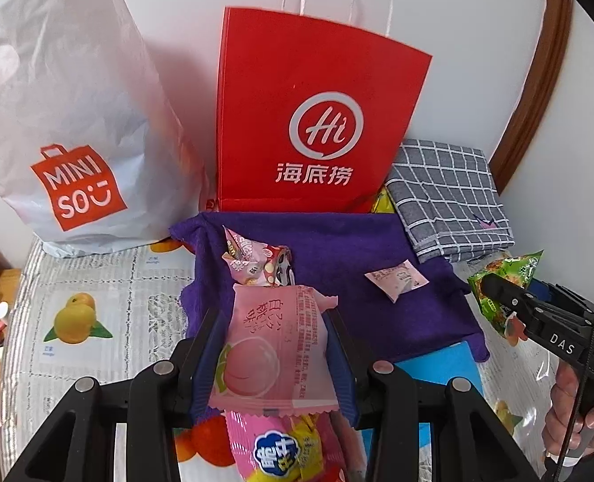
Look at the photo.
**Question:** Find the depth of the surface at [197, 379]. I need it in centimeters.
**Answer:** 6.7 centimeters

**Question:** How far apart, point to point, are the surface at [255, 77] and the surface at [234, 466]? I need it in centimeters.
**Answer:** 34.7 centimeters

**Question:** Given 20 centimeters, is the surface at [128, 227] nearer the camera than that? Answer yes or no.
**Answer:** no

